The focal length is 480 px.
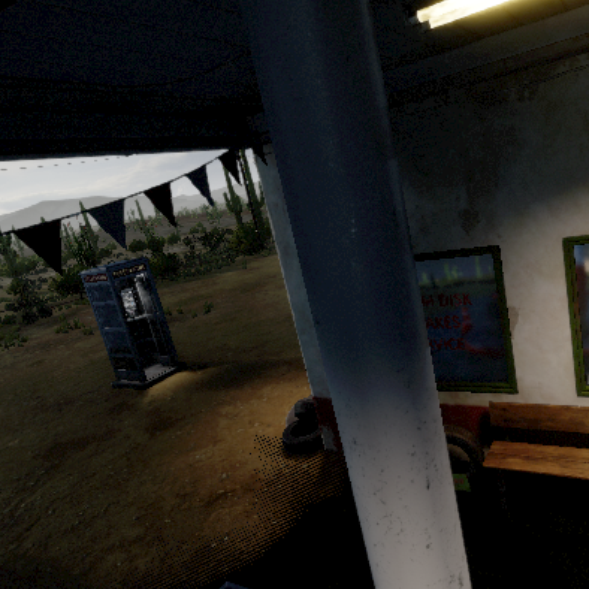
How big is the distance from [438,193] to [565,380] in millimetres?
2235

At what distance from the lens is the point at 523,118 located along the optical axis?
3.97 metres

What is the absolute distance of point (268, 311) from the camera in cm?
1593

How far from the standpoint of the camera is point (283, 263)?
6039 millimetres

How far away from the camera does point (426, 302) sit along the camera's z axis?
5.08 m

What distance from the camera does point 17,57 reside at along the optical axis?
2.69 meters

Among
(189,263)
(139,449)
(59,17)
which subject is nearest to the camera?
(59,17)

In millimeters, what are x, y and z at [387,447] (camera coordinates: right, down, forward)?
(230, 372, 1128)

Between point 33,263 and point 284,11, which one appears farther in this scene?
point 33,263

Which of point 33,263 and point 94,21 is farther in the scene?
point 33,263

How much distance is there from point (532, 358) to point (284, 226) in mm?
3181

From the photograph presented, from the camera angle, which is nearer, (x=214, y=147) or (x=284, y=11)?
(x=284, y=11)

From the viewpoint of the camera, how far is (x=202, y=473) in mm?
6711

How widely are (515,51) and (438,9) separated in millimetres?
1812

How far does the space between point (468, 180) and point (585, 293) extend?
152cm

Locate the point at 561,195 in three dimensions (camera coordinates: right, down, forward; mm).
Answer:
(2364, -879, 3952)

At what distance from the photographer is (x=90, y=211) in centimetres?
386

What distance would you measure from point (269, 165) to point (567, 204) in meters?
3.28

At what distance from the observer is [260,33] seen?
1004 mm

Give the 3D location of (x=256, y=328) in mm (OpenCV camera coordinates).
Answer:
(-1007, 992, 14120)

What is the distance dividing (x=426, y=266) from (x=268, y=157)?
7.40 feet

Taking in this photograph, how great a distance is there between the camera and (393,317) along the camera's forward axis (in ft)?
3.51

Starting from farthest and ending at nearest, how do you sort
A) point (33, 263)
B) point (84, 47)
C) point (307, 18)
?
1. point (33, 263)
2. point (84, 47)
3. point (307, 18)
